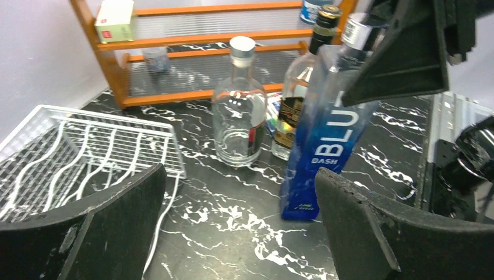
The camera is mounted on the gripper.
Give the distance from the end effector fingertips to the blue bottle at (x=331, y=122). 15.4 centimetres
